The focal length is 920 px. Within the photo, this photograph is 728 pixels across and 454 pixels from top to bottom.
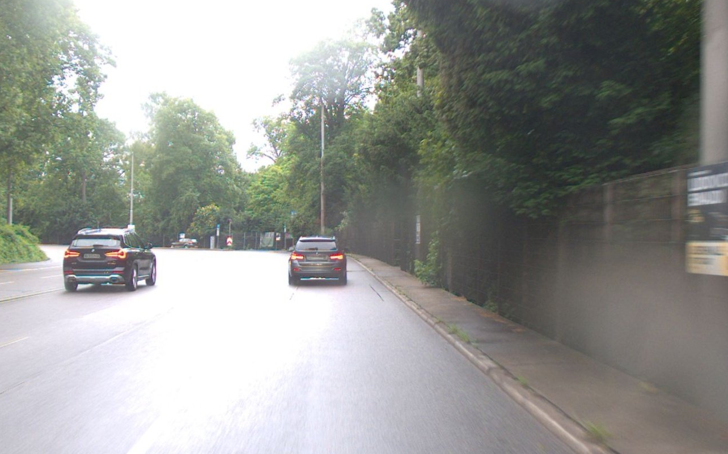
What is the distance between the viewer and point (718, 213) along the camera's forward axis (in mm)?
7320

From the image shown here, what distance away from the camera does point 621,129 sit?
11021 millimetres

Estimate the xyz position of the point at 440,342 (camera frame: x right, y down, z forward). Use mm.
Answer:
(1076, 1545, 12791)

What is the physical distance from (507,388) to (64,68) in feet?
180

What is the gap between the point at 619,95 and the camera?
1095 cm

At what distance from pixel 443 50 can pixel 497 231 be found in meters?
4.32

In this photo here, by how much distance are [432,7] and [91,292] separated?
14.9 meters

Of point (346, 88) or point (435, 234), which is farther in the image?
point (346, 88)

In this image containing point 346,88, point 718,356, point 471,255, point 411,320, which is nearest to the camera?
point 718,356

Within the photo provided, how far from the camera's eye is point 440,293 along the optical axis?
21511 mm

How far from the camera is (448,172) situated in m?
16.5

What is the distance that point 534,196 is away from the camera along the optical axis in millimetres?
11984

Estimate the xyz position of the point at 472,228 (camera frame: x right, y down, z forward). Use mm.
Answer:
(2096, 28, 17813)

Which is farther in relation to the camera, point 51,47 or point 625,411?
point 51,47

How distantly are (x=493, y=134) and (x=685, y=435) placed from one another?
6862 mm

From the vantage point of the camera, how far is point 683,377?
9.87 m

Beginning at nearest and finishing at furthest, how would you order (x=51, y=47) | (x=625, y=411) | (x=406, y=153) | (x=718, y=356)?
(x=625, y=411) → (x=718, y=356) → (x=406, y=153) → (x=51, y=47)

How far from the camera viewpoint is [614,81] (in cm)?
1075

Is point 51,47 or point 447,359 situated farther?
point 51,47

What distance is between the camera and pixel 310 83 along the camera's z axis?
74695mm

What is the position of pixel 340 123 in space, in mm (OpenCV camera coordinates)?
(-2060, -8589, 79896)

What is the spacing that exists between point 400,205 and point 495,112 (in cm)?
2068

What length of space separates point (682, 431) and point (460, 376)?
3.70 meters
